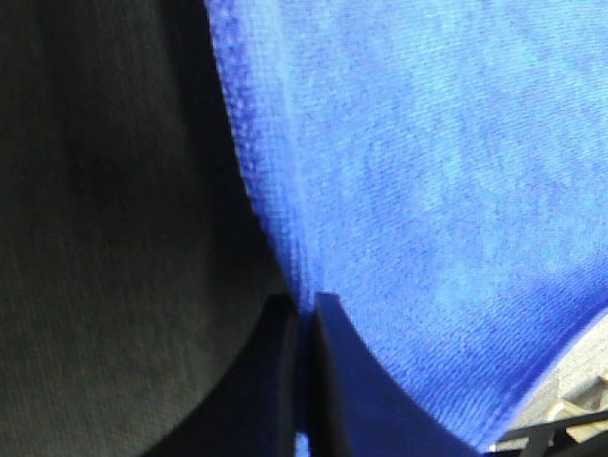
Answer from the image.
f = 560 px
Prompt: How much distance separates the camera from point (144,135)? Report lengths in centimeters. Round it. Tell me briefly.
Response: Point (144,135) sits about 14 centimetres away.

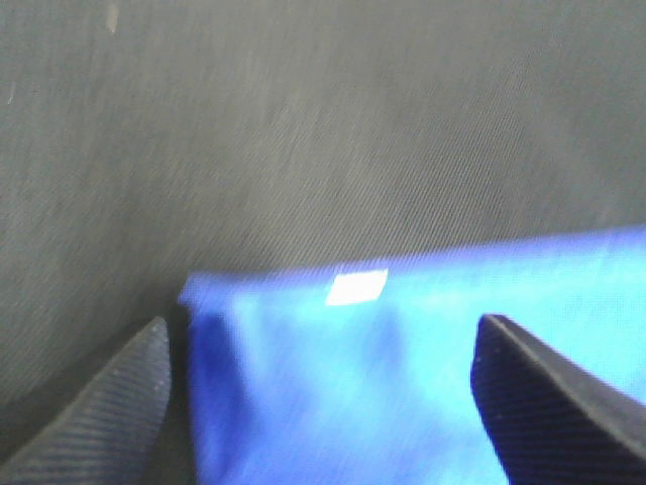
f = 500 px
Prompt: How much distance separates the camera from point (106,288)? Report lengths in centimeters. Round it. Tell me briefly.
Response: Point (106,288) sits about 20 centimetres away.

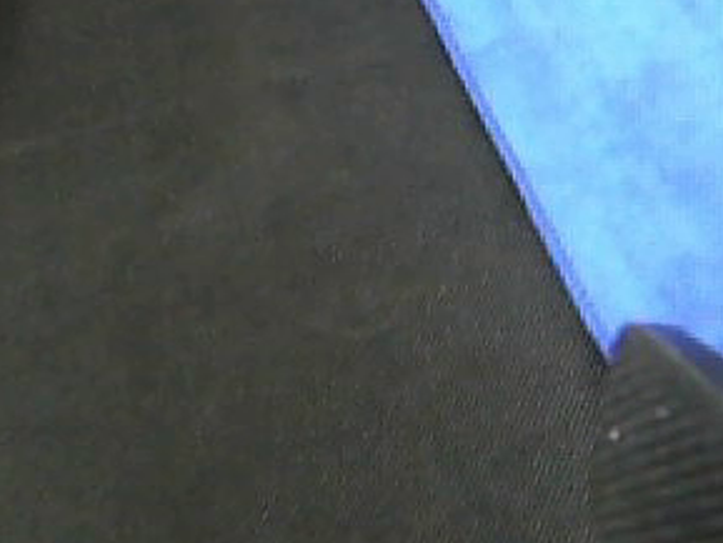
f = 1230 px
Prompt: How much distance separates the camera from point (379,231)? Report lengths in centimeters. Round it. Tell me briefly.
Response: Point (379,231) sits about 45 centimetres away.

